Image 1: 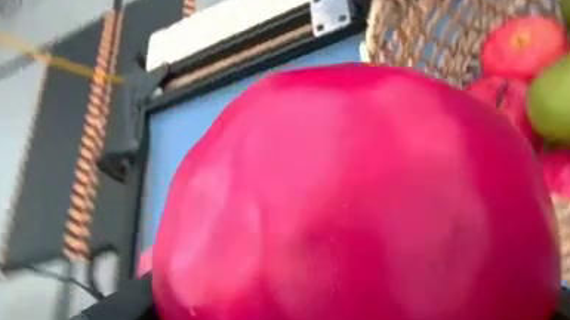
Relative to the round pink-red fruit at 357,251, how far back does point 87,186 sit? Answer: around 2.03 metres
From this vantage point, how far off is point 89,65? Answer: around 2.55 metres
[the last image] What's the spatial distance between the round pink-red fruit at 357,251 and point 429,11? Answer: around 0.41 metres
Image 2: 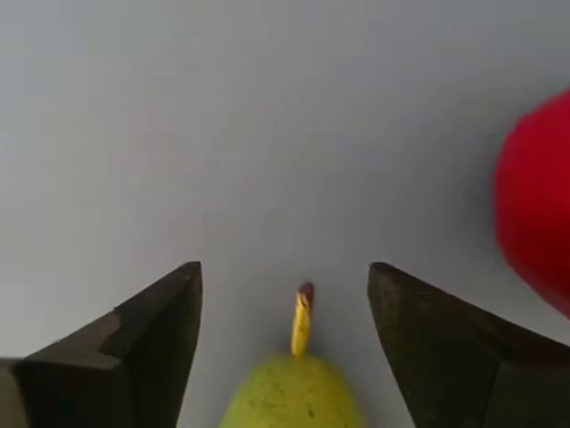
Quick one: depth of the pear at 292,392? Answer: around 0.11 metres
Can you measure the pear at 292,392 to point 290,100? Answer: around 0.09 metres
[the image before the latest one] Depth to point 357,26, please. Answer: around 0.61 metres
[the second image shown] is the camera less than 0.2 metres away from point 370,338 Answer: yes
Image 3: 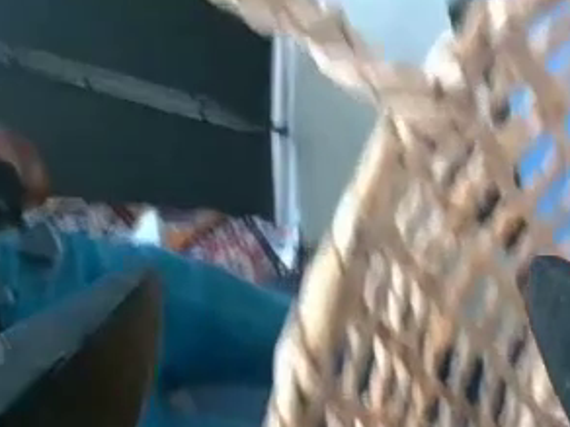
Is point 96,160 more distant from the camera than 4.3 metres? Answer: no
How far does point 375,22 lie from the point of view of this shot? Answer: around 2.07 metres
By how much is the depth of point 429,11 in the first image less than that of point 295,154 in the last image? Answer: 1.99 metres
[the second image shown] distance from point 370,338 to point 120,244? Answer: around 0.09 metres
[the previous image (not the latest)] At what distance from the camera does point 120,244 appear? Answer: around 0.14 metres
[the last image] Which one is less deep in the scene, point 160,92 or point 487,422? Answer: point 487,422
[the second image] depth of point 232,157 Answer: around 0.13 metres
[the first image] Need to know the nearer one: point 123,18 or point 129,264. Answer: point 129,264
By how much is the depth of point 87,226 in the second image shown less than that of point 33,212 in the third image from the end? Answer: 2.05 metres
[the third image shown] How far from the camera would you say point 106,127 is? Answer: around 2.08 metres
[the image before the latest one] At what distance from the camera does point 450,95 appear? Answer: around 0.12 metres
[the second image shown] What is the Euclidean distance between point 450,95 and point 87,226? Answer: around 0.13 metres
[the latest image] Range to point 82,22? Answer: around 2.14 metres
